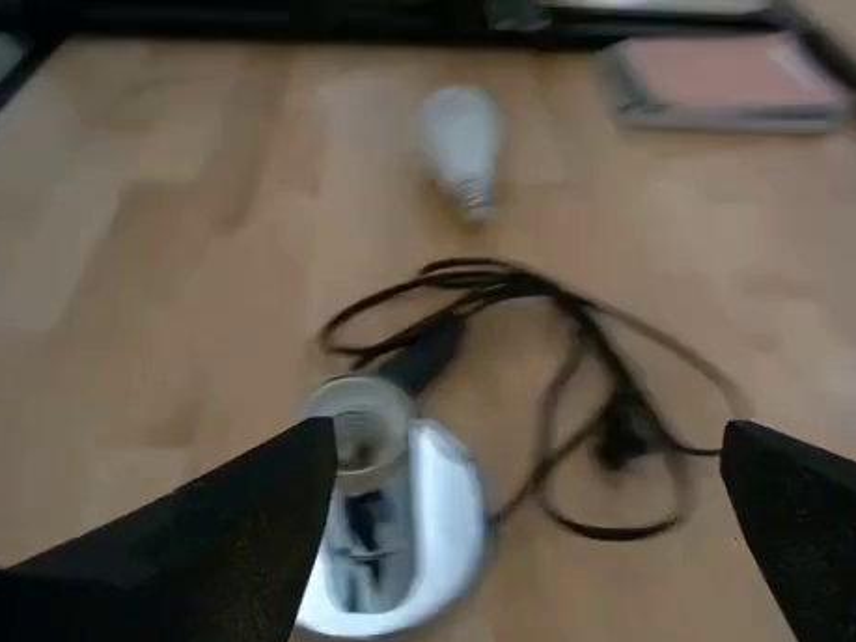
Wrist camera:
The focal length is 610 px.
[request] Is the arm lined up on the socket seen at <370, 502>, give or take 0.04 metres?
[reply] Nope
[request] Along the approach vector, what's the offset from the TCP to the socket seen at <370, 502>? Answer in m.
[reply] Still 0.071 metres.
